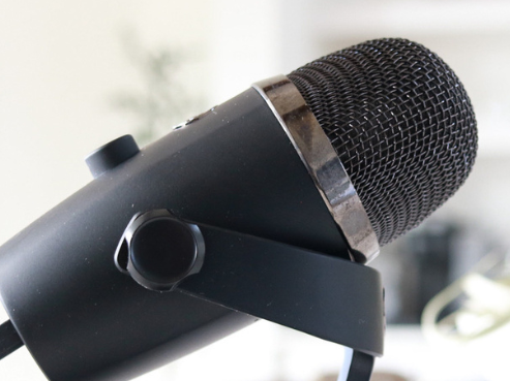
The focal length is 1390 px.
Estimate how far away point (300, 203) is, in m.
0.366
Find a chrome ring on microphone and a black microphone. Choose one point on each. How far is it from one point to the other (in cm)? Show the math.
Chrome ring on microphone: pixel (322, 165), depth ≈ 36.3 cm
Black microphone: pixel (244, 184), depth ≈ 36.4 cm
Gap across the image ≈ 2.1 cm
Depth gap = 36.4 - 36.3 = 0.1 cm
Distance = √(gap across the image² + depth gap²) = √(2.1² + 0.1²) = 2.1 cm
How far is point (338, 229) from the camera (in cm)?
37.2
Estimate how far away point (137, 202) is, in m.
0.365
